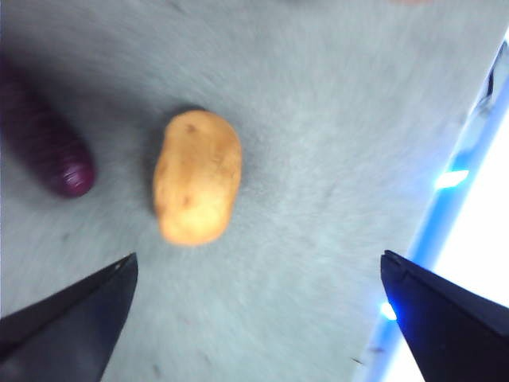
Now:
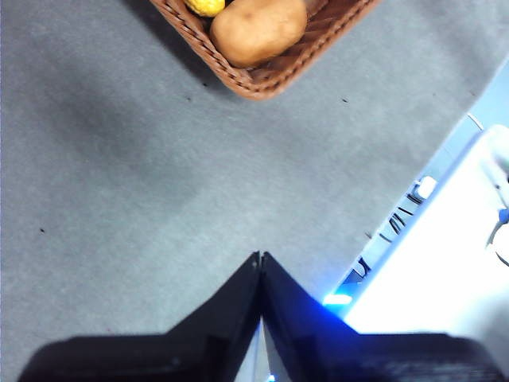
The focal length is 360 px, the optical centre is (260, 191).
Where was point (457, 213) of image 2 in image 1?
out of view
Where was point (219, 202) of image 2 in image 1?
[260, 136]
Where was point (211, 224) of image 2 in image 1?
[259, 167]
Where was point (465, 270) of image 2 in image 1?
out of view
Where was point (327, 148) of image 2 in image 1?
[380, 16]
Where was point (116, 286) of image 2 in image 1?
[176, 270]
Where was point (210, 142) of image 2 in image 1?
[224, 61]
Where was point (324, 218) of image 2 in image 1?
[398, 115]
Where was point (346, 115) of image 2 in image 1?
out of view
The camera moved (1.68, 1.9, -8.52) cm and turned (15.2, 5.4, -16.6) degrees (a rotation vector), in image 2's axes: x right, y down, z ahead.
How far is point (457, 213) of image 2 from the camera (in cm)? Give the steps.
In image 1: out of view, so can't triangulate
Estimated depth ≈ 43.1 cm
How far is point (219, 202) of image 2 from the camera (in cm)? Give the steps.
In image 1: (260, 136)
Lens distortion: small
Corrected for the turn = (260, 136) rotated by (-15.2, -5.4, 16.6) degrees = (228, 228)
Disparity in y = 228 - 202 = 26 px
Pixels from centre = 228 - 191 = 37 px
Depth = (focal length × move down - pixels from centre × move ahead) / disparity = (360 × 1.9 - 37 × (-8.52)) / 26 = (684 - (-315.24)) / 26 = 999.24 / 26 = 38.4 cm
